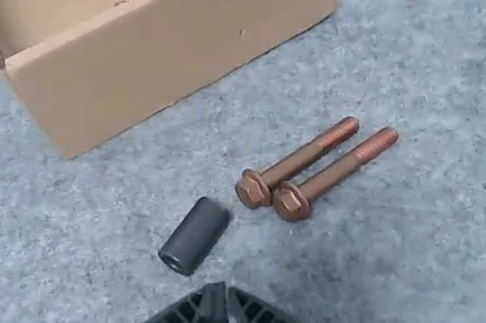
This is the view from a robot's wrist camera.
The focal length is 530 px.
Operator: The loose sleeve at (196, 234) width (cm)? A rough figure will do.
Robot: 2 cm.
Operator: Estimate, in the real 3D scene, the distance from the bolts at (333, 172) to the box at (179, 39). Measure in cm. A rough figure will do.
Robot: 10 cm.
Operator: Depth reading at the box at (179, 39) (cm)? A rough figure will do.
Robot: 27 cm.
Operator: Can you estimate how long the loose sleeve at (196, 234) is (cm)? A rough figure will do.
Robot: 4 cm.
